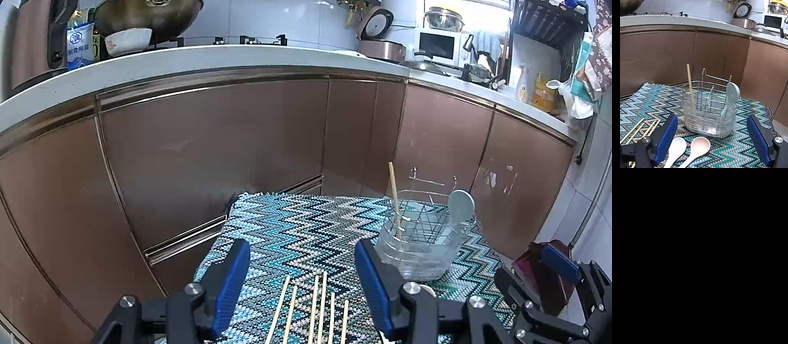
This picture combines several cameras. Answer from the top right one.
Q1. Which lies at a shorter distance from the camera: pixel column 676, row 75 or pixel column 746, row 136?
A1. Pixel column 746, row 136.

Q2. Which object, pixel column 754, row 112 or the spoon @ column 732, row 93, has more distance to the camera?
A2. Pixel column 754, row 112.

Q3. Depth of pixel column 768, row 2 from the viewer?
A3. 121.1 centimetres.

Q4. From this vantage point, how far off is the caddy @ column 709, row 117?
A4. 28.4 centimetres.

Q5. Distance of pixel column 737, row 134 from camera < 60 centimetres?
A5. Yep.

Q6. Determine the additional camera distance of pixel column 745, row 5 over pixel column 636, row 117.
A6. 90.4 centimetres.

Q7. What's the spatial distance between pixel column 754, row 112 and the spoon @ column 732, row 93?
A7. 21.5 centimetres.

